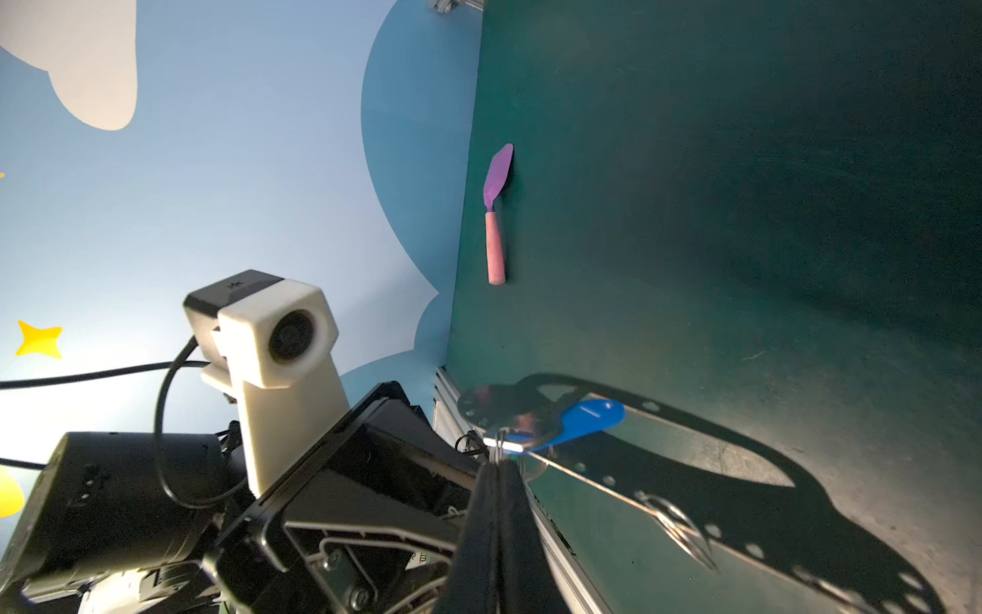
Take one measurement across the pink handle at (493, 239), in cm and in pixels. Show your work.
Real size ≈ 10.4 cm
Opposite edges: (491, 211), (497, 284)
Size in the image = √((497 − 491)² + (284 − 211)²) = 73 px
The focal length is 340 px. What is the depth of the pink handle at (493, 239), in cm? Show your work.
Distance = focal length × real size / size in the image = 340 × 10.4 / 73 = 48.4 cm
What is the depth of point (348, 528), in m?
0.123
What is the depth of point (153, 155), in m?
0.515
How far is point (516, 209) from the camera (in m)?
0.503
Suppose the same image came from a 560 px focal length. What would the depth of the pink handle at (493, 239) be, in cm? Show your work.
Distance = focal length × real size / size in the image = 560 × 10.4 / 73 = 79.8 cm
